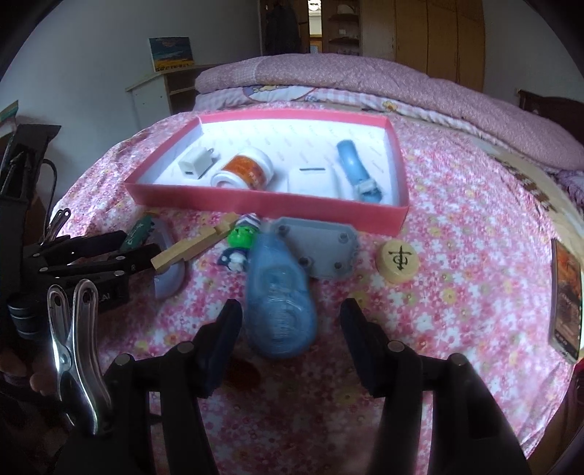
Prompt: Checking: how far is the blue tape dispenser from my camera right now in m?
Response: 0.117m

Prompt: What's the minimum gripper opening that fits around the blue tape dispenser in m?
Response: 0.037m

